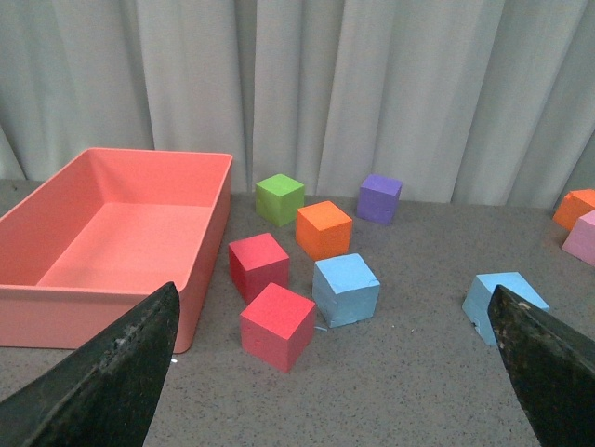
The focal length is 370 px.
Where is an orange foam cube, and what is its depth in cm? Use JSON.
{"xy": [323, 227], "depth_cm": 53.0}
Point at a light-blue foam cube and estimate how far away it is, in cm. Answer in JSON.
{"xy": [346, 291], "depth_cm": 42.3}
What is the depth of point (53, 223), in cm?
52.0
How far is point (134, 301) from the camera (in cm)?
34.9
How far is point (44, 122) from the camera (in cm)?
66.9
